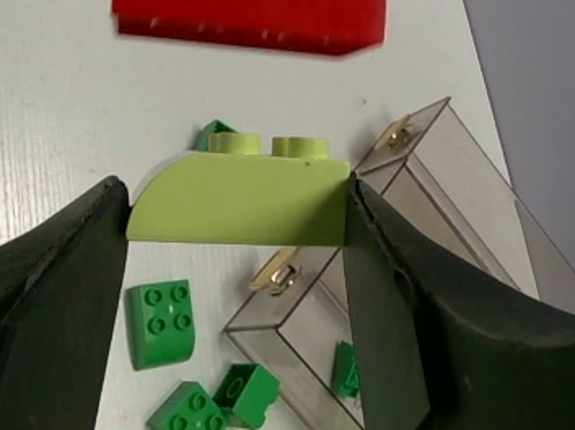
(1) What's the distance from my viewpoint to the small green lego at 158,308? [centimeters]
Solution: 36.8 cm
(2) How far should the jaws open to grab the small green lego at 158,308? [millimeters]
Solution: 38 mm
